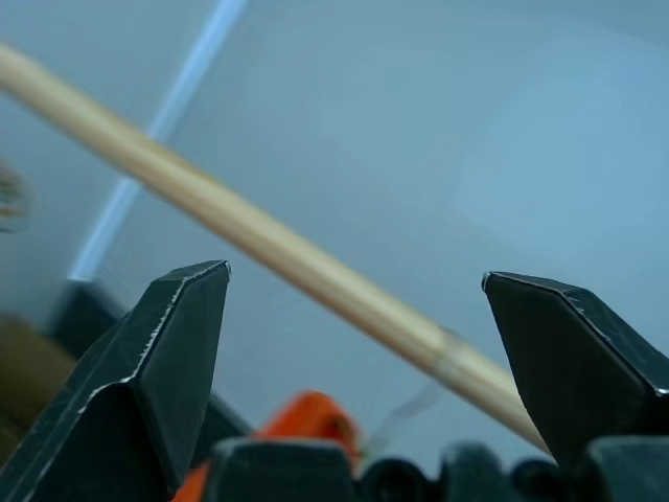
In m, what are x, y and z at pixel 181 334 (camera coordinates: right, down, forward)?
(-0.025, 0.015, 0.071)

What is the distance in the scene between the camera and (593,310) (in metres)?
0.071

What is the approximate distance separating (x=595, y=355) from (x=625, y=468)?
0.067 feet

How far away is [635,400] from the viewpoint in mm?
60

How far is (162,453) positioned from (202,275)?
3.3 centimetres

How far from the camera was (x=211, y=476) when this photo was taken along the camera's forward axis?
47mm

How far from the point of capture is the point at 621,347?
64mm

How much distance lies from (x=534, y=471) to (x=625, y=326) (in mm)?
30

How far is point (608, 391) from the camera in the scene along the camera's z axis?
0.064 metres

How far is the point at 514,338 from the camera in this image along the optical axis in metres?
0.092

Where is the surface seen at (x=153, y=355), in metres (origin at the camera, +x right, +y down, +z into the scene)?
(-0.026, 0.016, 0.061)

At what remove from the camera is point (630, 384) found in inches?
2.38

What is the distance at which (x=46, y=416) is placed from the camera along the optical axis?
0.055m

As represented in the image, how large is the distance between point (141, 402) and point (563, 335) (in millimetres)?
71

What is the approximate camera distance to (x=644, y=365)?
6.1cm

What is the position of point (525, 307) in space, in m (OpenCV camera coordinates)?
(0.042, 0.012, 0.086)
